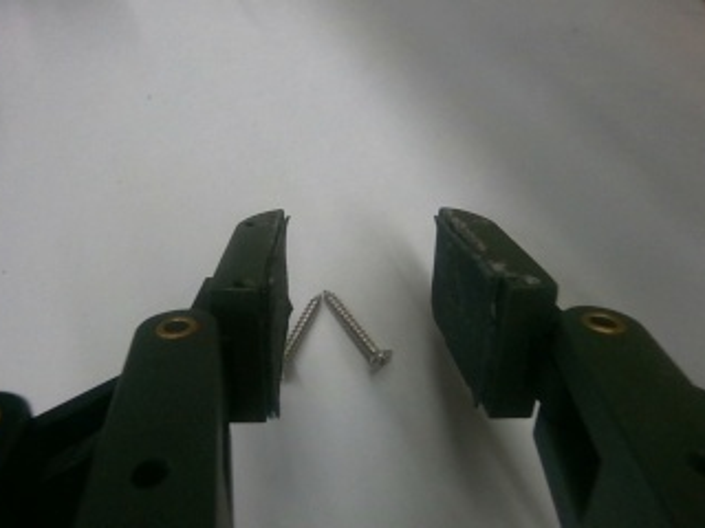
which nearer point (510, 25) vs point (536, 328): point (536, 328)
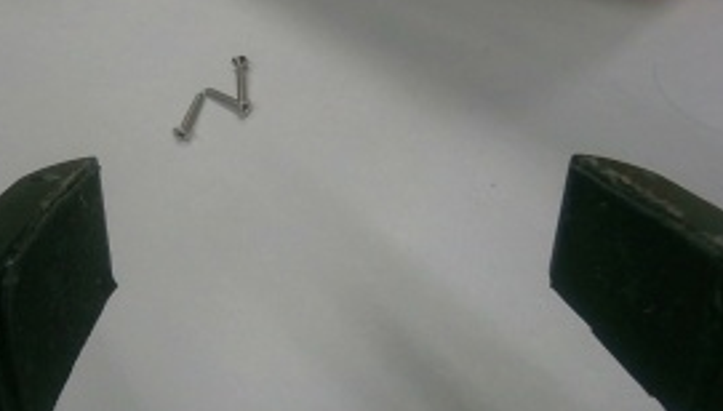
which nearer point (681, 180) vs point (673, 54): point (681, 180)
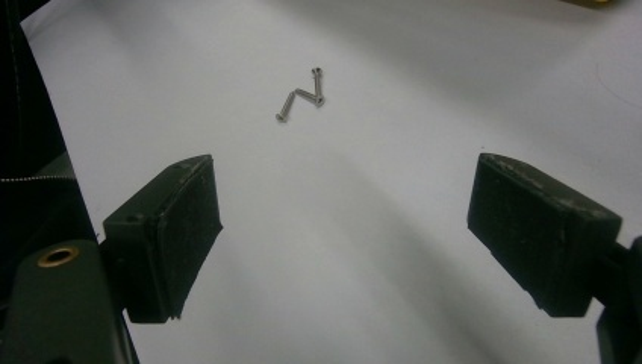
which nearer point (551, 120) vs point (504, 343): point (504, 343)
